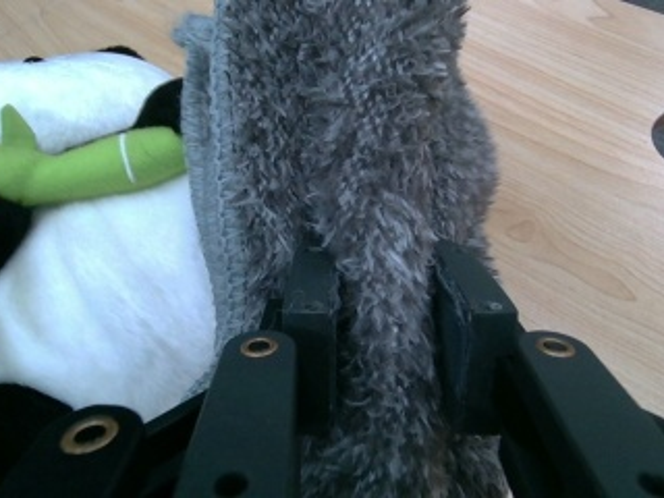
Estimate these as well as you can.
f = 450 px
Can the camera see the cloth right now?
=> Yes.
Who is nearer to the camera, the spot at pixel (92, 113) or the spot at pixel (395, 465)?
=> spot at pixel (395, 465)
